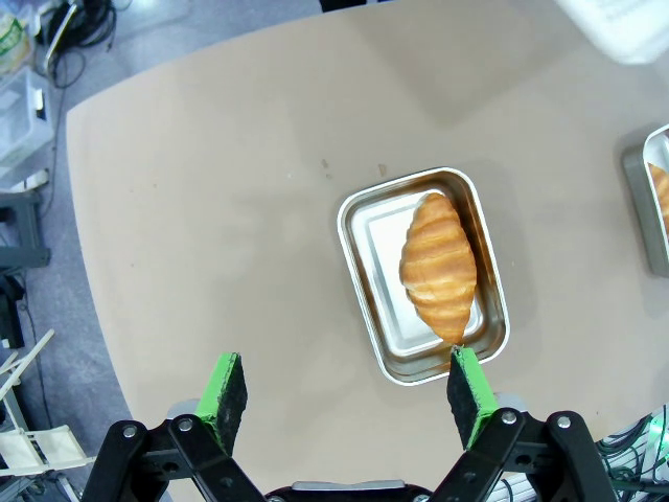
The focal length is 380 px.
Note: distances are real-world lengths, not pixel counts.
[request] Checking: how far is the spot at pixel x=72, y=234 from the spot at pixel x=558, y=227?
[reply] 1569 millimeters.
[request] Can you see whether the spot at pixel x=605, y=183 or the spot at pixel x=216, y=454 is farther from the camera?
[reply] The spot at pixel x=605, y=183.
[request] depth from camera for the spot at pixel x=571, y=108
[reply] 349 millimeters.
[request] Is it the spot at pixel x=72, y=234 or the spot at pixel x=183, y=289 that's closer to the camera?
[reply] The spot at pixel x=183, y=289.
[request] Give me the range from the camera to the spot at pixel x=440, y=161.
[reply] 365 millimeters.
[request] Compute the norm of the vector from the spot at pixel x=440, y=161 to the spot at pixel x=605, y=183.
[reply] 208 millimeters.
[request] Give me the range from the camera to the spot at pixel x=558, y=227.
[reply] 363 millimeters.
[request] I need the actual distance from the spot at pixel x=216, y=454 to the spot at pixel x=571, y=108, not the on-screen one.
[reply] 455 millimeters.
